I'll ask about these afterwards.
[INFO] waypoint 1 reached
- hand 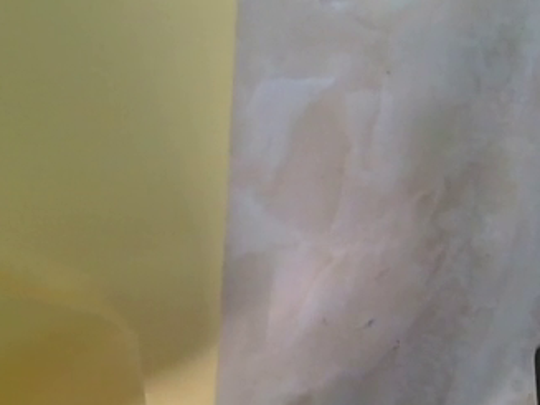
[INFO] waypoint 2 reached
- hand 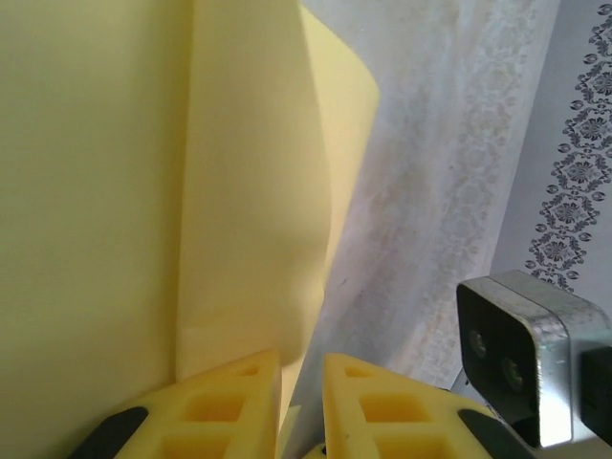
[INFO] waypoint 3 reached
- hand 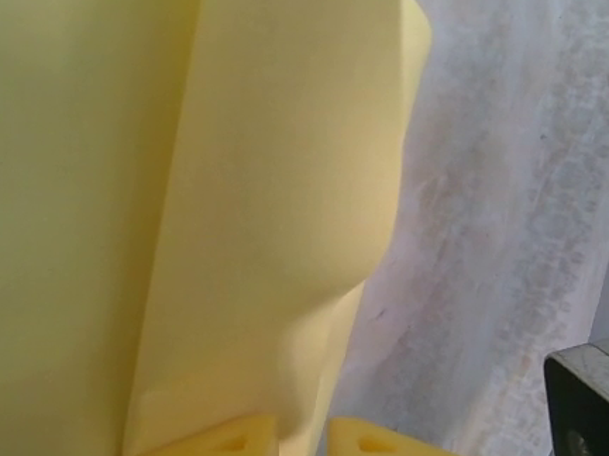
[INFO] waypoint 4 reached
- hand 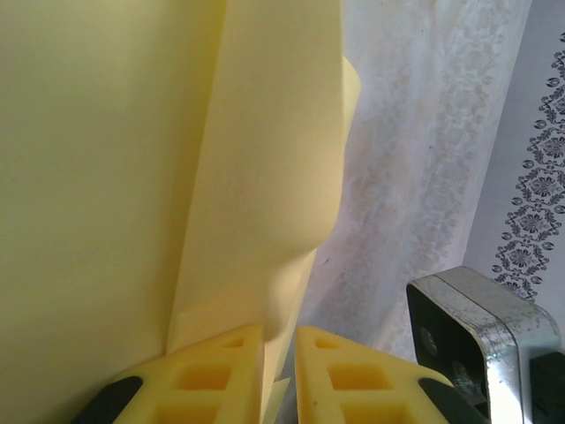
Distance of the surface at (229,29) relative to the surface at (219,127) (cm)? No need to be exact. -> 2cm
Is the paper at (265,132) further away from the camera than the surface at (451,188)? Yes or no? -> no
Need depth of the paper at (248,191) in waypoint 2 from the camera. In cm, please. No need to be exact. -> 9cm
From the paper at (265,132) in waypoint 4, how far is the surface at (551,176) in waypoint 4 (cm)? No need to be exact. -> 61cm
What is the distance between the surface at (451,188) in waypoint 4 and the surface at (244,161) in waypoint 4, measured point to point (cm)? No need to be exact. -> 26cm
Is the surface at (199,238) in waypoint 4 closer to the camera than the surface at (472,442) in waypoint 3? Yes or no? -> yes
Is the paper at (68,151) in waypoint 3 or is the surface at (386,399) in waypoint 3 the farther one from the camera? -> the surface at (386,399) in waypoint 3
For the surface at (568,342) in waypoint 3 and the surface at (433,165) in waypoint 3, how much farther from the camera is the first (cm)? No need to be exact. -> 28cm
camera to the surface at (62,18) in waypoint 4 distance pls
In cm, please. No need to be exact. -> 4cm
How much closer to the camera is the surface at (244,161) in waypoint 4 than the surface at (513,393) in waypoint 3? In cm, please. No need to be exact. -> 21cm
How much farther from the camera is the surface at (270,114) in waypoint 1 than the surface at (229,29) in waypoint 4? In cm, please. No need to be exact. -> 4cm
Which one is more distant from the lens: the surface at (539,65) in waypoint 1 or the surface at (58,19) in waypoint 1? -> the surface at (539,65) in waypoint 1
